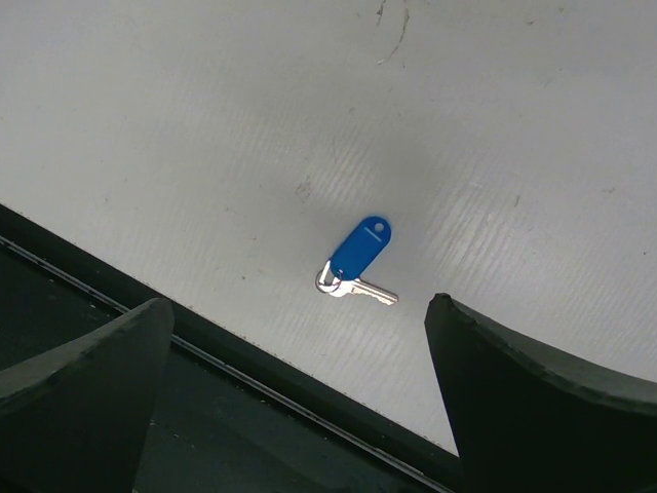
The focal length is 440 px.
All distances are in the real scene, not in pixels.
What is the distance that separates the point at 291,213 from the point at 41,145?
7.72 inches

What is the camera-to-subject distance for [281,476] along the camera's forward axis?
1.085 ft

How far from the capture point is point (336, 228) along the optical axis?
296 millimetres

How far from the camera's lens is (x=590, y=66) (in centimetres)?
26.2

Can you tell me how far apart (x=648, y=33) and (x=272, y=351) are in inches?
11.69

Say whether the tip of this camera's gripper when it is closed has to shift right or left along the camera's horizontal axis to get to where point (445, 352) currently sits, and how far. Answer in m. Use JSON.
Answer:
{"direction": "right", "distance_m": 0.045}

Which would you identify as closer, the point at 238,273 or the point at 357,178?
the point at 357,178

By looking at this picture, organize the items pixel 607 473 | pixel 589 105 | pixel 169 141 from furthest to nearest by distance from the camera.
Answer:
pixel 169 141 > pixel 589 105 > pixel 607 473

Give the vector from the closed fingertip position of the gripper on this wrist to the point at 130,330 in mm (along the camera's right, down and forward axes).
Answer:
(-40, 2, -40)

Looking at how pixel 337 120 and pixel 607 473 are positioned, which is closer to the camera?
pixel 607 473

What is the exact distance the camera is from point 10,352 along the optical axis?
34.5 centimetres

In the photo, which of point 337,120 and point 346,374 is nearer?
point 337,120

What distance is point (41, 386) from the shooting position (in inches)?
2.88

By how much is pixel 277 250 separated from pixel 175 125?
111mm

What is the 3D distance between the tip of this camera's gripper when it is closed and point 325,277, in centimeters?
15.3

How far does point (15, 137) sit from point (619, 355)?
44.4 cm

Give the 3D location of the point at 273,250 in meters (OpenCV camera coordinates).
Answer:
(-0.038, 0.002, 0.304)

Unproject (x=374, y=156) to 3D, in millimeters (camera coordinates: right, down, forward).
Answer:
(29, -57, 285)

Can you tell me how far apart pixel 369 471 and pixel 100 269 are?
251 mm

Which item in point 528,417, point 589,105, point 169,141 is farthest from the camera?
point 169,141

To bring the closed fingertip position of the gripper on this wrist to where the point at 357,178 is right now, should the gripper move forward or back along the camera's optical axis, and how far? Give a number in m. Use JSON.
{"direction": "forward", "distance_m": 0.140}

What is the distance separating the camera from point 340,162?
0.948 ft

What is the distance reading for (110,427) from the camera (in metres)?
0.10

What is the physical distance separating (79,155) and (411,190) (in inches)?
9.37

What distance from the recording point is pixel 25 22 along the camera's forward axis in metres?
0.30

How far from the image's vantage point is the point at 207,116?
0.969 feet

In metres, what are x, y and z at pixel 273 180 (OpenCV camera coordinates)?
(-0.037, -0.044, 0.296)
